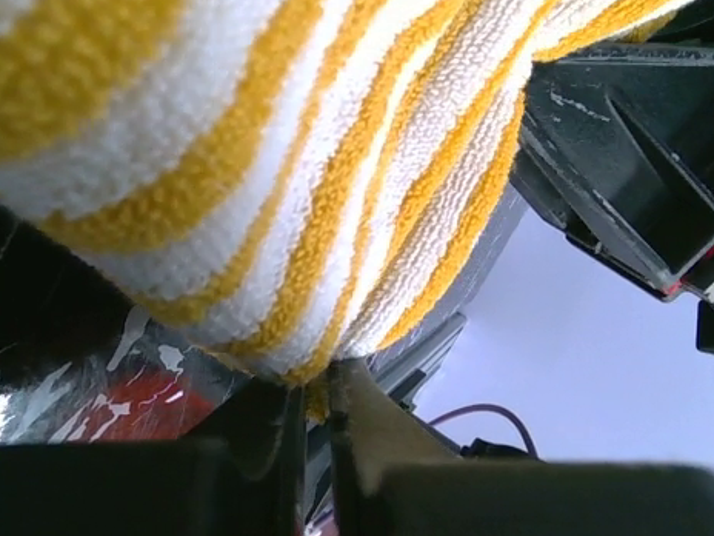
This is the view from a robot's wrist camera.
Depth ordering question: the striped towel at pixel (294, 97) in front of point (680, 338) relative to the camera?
yes
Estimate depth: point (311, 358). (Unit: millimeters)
Somewhere near 105 mm.
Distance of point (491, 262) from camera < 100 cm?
yes
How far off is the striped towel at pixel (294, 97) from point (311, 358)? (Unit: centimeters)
Around 4.7 cm, point to point.
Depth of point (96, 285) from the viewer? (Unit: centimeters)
9.3 cm.
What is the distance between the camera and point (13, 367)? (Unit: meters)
The depth is 0.085 m.
